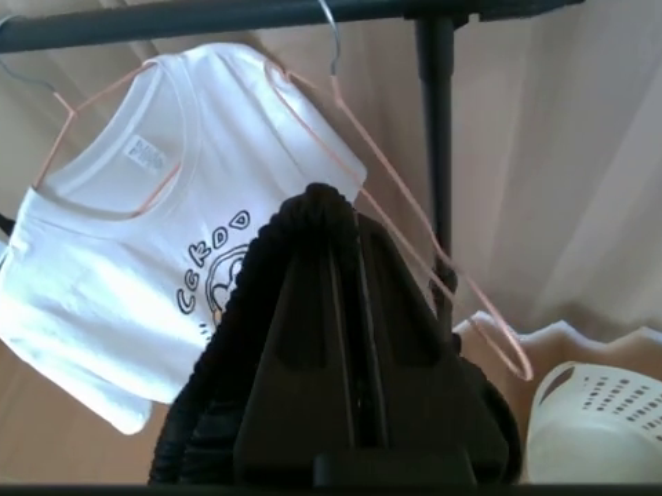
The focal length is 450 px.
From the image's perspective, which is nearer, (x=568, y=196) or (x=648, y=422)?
(x=568, y=196)

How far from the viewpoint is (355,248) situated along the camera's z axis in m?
0.106

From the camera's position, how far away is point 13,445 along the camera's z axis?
1414 mm

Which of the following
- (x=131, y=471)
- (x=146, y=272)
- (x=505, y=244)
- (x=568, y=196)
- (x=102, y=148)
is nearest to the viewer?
(x=102, y=148)

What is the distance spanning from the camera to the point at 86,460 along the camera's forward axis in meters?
1.345

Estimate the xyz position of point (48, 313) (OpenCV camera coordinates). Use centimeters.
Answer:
(-30.2, 7.0, 46.6)

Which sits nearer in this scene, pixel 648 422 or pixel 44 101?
pixel 44 101

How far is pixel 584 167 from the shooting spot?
0.712 meters

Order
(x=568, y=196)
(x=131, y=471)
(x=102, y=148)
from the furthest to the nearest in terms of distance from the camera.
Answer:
(x=131, y=471), (x=568, y=196), (x=102, y=148)

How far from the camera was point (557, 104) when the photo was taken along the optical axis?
24.32 inches

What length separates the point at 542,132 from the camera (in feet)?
2.199

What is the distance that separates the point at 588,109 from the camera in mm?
613

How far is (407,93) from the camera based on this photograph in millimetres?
634

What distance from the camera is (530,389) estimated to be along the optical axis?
1210mm

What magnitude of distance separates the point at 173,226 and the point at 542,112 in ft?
1.713

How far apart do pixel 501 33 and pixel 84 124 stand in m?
0.728

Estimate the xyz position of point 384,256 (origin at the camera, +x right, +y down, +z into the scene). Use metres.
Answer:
(0.013, 0.002, 0.109)

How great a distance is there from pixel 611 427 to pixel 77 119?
4.469ft

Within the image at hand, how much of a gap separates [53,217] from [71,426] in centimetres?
129.8

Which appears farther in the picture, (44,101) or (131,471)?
(131,471)

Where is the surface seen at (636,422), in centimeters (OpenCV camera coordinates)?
(70.2, 40.1, 105.5)

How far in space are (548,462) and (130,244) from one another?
3.512 ft

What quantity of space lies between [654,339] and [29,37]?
143.9 cm
